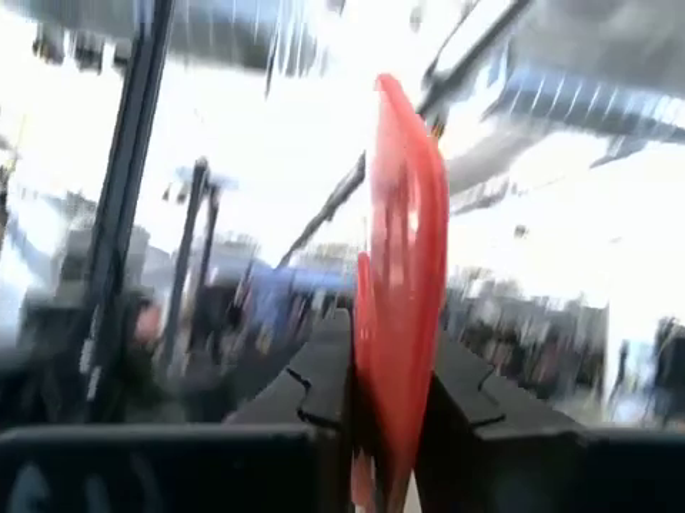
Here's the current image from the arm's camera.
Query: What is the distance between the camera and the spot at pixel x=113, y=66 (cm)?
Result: approximately 326.1 cm
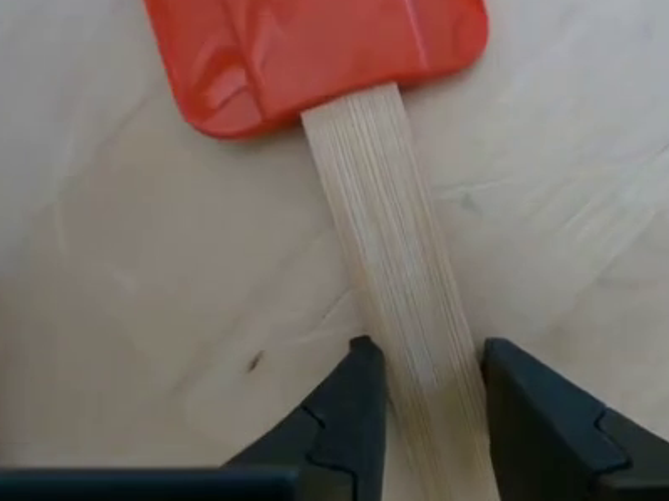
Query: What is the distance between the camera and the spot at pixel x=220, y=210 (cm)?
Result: approximately 11.0 cm
